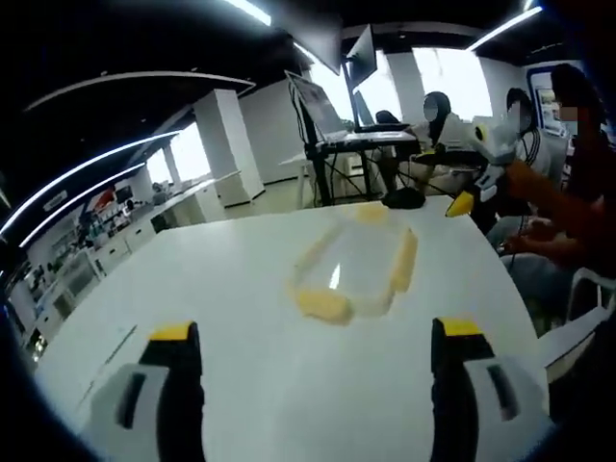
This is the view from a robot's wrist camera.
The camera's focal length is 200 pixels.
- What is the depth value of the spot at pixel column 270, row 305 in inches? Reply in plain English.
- Looks like 10 inches.
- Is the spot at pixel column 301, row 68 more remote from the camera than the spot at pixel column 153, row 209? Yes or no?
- yes
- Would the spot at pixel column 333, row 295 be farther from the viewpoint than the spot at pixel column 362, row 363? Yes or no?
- yes
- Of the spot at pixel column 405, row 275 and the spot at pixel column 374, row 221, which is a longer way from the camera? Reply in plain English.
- Probably the spot at pixel column 374, row 221.
